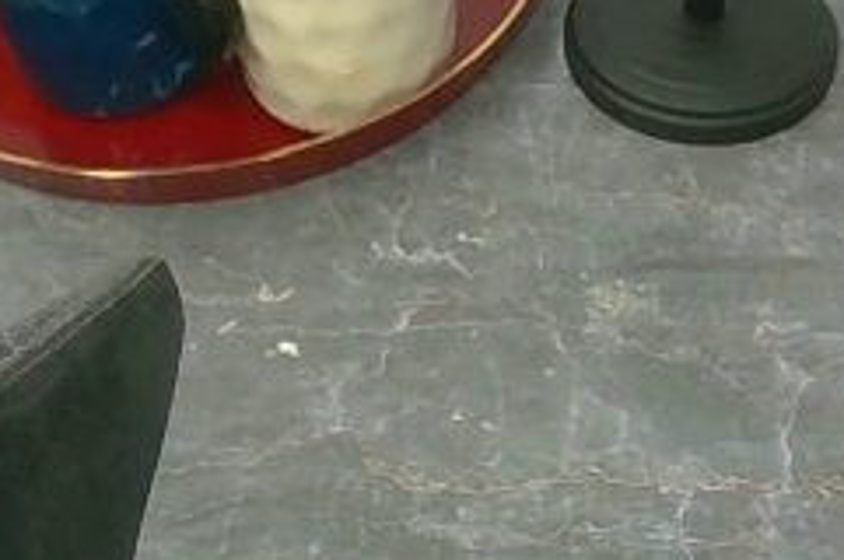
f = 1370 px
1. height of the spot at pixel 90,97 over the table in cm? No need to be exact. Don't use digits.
two centimetres
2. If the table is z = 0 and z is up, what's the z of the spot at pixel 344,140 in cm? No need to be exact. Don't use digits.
two centimetres
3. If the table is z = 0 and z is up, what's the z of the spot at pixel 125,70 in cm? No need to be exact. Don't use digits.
three centimetres
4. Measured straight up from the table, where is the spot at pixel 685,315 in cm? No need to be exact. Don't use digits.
zero centimetres
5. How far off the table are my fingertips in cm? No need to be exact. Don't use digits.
twenty-seven centimetres
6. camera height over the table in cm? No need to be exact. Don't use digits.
thirty-nine centimetres
